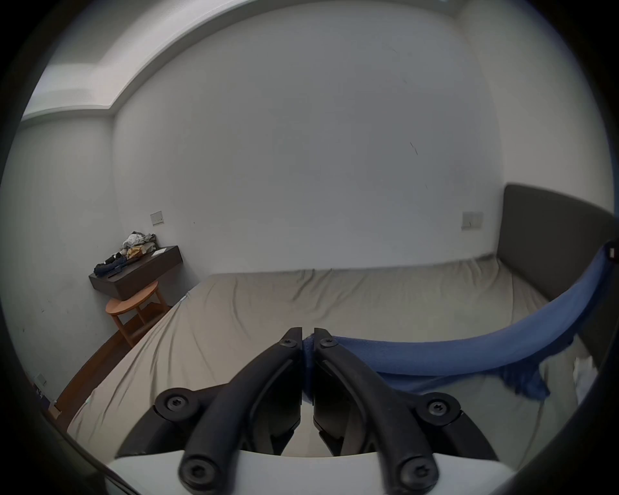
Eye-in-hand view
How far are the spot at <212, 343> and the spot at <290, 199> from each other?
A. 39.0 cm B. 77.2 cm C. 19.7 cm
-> B. 77.2 cm
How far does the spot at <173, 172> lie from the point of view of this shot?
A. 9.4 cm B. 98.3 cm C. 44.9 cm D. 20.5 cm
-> B. 98.3 cm
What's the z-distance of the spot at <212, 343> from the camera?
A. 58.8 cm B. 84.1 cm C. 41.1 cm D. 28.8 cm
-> A. 58.8 cm
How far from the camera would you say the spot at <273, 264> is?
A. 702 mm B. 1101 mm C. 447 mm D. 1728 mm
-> B. 1101 mm
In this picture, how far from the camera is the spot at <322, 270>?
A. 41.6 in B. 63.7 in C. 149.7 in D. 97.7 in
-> A. 41.6 in
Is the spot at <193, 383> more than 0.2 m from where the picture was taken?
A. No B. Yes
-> B. Yes
